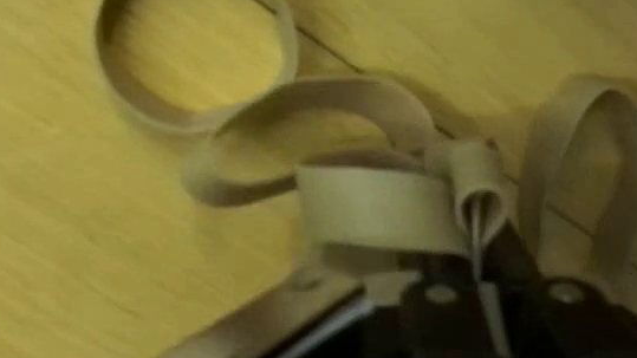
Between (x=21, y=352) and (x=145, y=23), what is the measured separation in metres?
0.09

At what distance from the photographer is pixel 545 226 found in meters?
0.20

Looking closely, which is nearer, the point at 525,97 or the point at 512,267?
the point at 512,267

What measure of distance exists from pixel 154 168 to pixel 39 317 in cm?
4.6

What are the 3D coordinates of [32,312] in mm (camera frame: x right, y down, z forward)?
(-66, 31, 200)

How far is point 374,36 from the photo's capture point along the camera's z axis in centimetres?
18.4

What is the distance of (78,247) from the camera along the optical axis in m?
0.20

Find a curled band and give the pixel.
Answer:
(466,166)

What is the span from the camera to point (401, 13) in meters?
0.18

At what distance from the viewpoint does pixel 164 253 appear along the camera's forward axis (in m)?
0.20

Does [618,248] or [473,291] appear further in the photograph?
[618,248]

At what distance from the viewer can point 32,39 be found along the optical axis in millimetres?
177

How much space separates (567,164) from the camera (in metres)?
0.20

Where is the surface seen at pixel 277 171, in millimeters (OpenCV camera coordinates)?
(-9, -2, 194)

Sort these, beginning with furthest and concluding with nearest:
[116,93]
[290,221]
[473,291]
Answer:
[290,221] → [116,93] → [473,291]

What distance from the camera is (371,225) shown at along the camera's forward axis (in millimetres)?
159

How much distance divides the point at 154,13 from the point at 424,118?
6.1cm
